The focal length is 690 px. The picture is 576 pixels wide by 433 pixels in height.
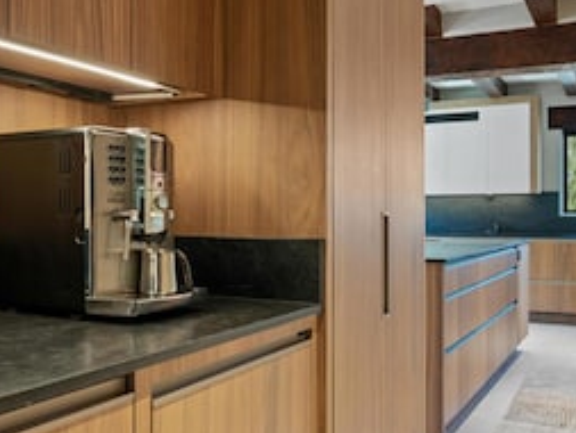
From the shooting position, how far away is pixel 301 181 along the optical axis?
1.71 m

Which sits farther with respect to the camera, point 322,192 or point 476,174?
point 476,174

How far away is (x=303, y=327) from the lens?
1.65 m

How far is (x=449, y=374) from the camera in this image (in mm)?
3598

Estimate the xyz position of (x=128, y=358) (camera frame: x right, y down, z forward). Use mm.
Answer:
(-256, 227, 1079)

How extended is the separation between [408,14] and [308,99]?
2.59 ft

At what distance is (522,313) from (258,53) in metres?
4.78

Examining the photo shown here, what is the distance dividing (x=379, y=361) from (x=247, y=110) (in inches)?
32.6

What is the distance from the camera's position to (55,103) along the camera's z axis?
182cm

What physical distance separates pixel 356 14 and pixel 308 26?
230 mm

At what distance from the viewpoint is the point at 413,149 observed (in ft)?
7.66

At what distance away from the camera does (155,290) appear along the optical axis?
59.1 inches

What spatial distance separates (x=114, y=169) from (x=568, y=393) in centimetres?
403

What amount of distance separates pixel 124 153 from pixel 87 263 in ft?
0.86

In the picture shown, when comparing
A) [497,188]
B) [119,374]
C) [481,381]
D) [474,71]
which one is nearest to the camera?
[119,374]

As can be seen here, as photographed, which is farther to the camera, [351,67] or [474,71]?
[474,71]

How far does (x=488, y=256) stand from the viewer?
4.46m

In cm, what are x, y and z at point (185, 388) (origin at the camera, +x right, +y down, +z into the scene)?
(-19, 31, 123)

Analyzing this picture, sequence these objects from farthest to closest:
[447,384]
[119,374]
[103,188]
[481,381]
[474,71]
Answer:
[474,71]
[481,381]
[447,384]
[103,188]
[119,374]

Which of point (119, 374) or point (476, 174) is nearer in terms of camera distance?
point (119, 374)

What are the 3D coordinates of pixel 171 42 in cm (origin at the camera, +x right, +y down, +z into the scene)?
(-28, -42, 165)

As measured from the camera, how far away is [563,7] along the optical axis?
18.9 feet

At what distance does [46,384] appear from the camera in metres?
0.92
